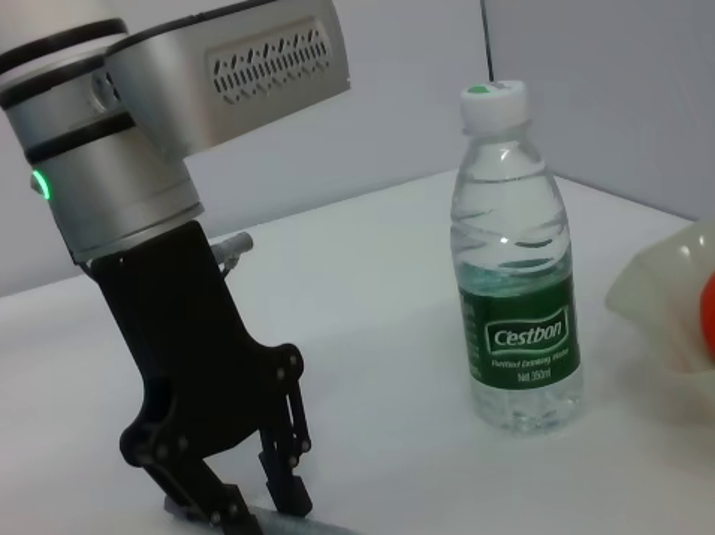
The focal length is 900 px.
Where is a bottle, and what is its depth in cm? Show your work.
Location: (512, 227)
Endpoints: (494, 82), (529, 430)
Span in the image = √((529 − 494)² + (430 − 82)²) = 350 px
Physical span ≈ 17.9 cm
Distance = focal length × physical span / span in the image = 900 × 17.9 / 350 = 46.0 cm
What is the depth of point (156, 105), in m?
0.301
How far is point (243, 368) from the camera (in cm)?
37.9
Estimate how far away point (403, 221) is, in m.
0.830
